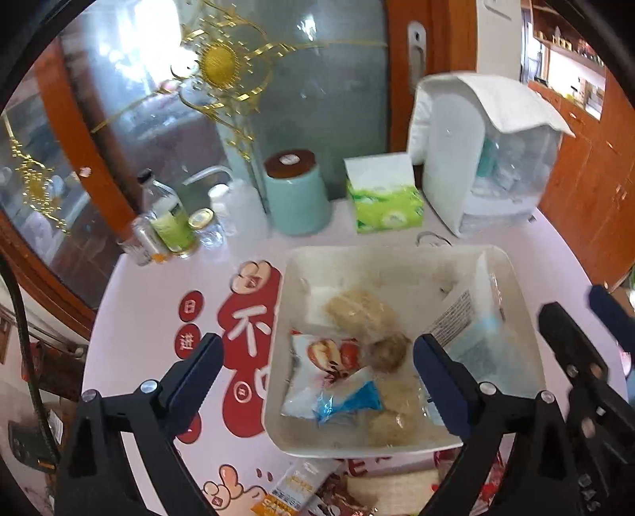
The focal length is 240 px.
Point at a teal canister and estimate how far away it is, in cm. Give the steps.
Position in the image: (296, 190)
Opposite edges: (267, 199), (324, 185)
Span in pixels = √((324 - 267)² + (199 - 185)²) = 59 px
Real span ≈ 9.7 cm
Distance = focal length × real span / span in pixels = 240 × 9.7 / 59 = 39.5 cm
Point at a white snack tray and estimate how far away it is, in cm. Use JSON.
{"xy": [408, 278], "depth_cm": 33.4}
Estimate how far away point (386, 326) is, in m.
0.278
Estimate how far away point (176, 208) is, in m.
0.378
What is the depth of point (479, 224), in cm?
36.0
